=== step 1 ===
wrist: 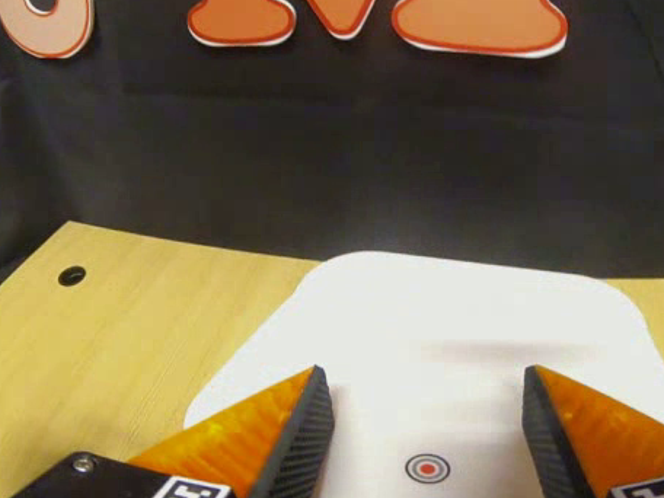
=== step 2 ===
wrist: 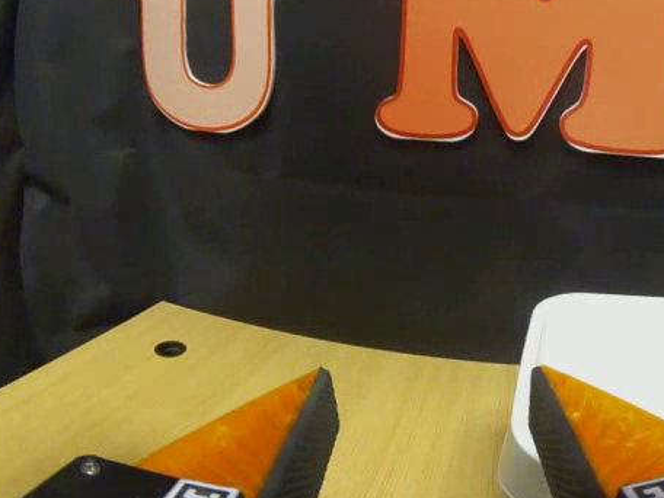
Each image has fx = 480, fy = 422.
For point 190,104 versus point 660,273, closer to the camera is point 660,273.
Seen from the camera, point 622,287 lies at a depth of 50.1 centimetres.
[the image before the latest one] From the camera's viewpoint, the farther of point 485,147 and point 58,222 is point 58,222.
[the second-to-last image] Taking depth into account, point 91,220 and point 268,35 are 61.7 centimetres apart.
